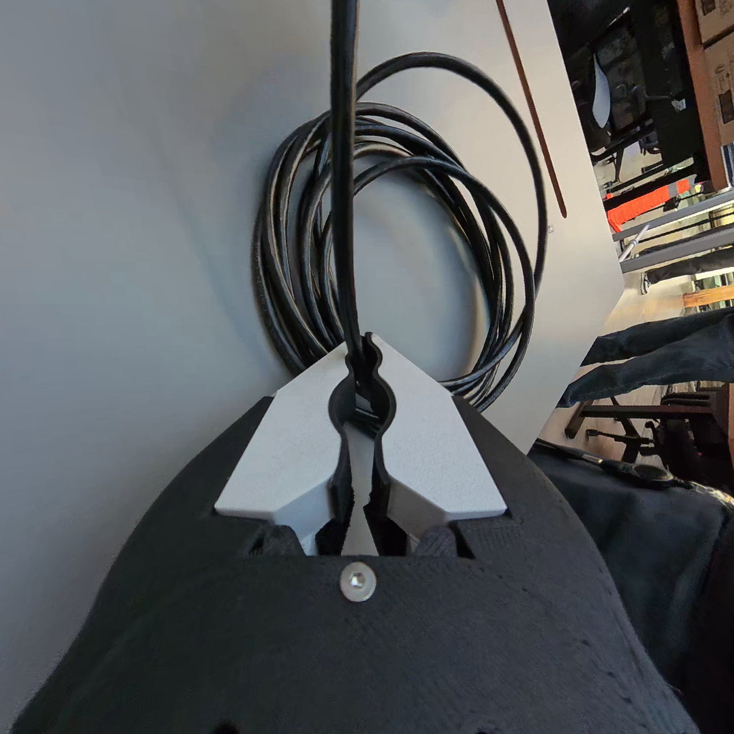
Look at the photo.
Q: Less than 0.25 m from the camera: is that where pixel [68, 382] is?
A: yes
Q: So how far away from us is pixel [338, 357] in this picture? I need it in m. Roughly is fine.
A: approx. 0.12 m
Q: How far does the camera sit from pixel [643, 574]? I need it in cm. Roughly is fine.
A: approx. 25 cm
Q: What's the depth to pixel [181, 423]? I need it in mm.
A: approx. 116 mm
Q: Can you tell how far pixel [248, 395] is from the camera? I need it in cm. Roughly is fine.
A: approx. 13 cm
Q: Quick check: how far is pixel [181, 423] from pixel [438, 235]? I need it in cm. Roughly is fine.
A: approx. 20 cm
